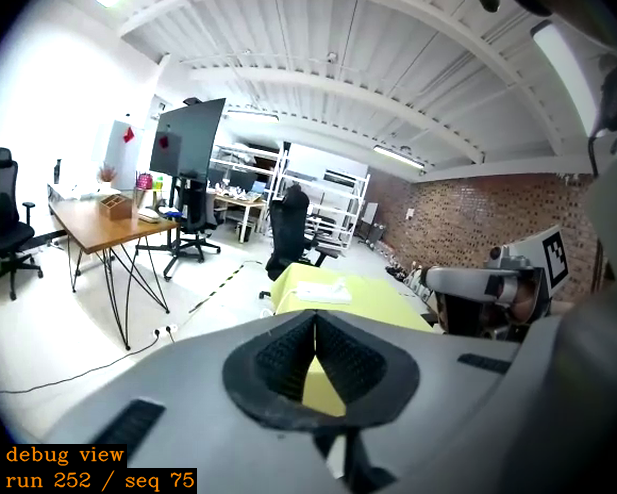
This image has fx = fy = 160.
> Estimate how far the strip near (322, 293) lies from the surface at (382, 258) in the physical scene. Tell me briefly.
~14.4 ft
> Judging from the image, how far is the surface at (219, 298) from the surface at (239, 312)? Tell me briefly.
Around 0.8 ft.
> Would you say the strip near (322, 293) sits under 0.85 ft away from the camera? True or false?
false
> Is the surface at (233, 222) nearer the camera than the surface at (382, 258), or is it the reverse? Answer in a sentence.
It's the surface at (233, 222).
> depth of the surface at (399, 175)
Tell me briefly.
12.0 ft from the camera.
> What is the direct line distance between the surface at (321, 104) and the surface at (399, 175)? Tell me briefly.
Around 8.7 ft, point to point.
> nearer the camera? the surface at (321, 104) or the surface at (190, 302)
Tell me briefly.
Should be the surface at (190, 302).
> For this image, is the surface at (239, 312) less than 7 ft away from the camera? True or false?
true
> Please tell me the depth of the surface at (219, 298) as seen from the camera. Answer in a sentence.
Its depth is about 4.6 ft.
